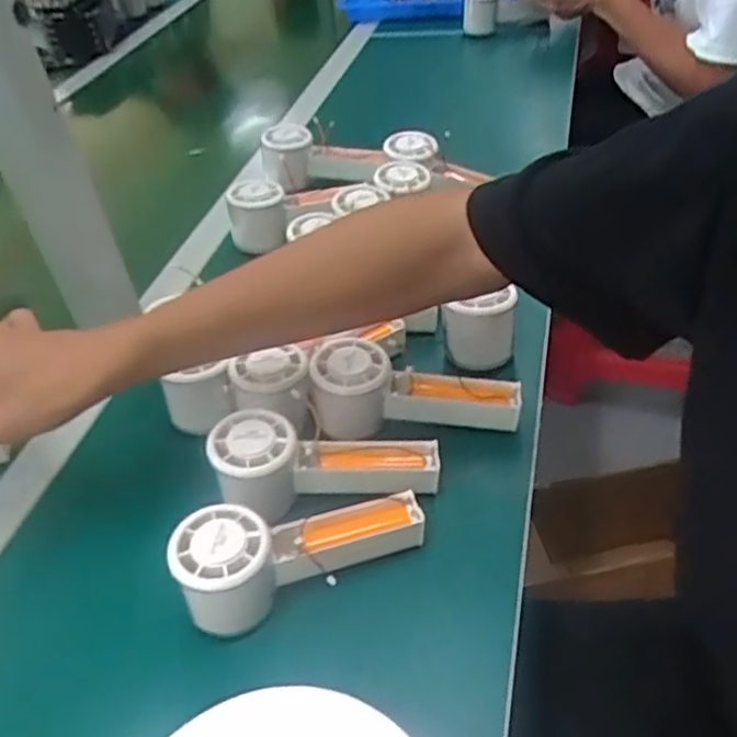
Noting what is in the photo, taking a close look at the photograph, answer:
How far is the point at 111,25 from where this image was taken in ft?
4.013

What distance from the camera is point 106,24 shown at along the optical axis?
122.1cm

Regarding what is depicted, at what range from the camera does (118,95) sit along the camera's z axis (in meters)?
1.264

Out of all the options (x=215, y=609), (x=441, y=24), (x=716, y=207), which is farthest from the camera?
(x=441, y=24)

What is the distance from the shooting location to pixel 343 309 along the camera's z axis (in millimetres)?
417

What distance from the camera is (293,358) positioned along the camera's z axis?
20.31 inches

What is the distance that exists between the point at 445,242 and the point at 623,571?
69.8 cm

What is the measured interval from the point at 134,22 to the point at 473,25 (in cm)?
58.1

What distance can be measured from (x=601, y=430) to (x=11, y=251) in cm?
108.7

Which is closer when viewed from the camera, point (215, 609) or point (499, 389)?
point (215, 609)

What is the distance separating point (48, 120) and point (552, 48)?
2.742 feet

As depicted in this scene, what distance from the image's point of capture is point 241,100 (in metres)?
1.369

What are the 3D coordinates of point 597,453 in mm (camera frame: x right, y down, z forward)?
(446, 166, 1384)

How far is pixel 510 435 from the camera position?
0.514m

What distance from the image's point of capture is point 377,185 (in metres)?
0.689

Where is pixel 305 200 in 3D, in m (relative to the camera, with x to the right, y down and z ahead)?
(-0.064, -0.172, 0.725)

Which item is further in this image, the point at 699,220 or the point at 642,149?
the point at 642,149

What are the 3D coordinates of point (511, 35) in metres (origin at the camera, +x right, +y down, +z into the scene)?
(0.223, -0.518, 1.103)

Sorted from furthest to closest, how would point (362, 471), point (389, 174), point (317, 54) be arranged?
point (317, 54) → point (389, 174) → point (362, 471)

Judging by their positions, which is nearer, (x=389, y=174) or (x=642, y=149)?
(x=642, y=149)

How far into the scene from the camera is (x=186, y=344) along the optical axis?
41.3cm

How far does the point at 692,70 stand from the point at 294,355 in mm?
843

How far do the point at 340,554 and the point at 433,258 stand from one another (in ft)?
0.609
